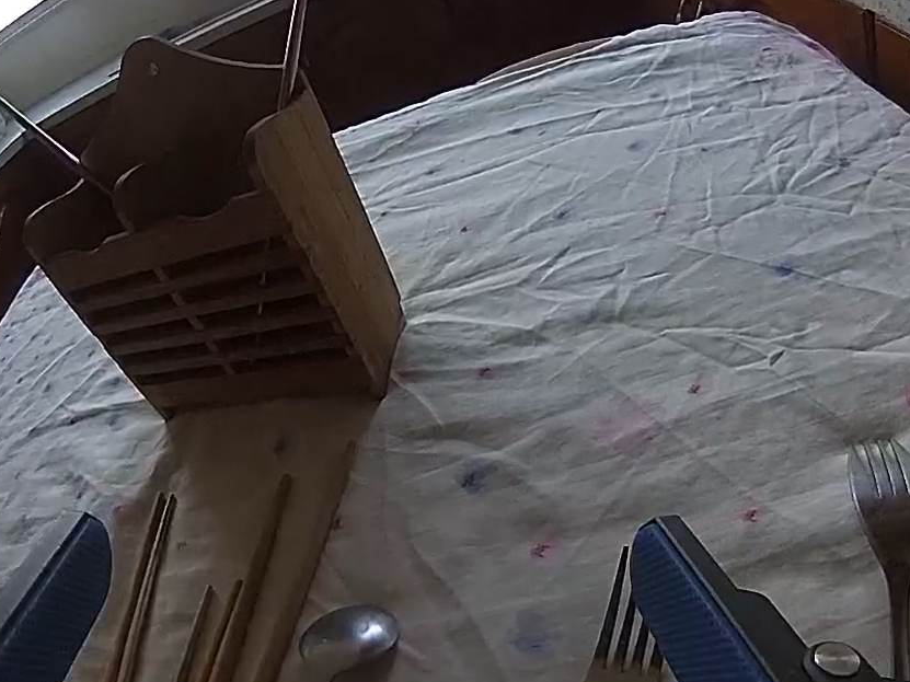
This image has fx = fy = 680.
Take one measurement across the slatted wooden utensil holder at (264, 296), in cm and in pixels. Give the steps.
Real size ≈ 13.0 cm
Edges: (165, 156), (270, 398)
Size in the image = √((270 − 165)² + (398 − 156)²) = 264 px
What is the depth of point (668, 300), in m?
0.28
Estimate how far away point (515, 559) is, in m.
0.22
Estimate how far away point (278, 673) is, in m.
0.22
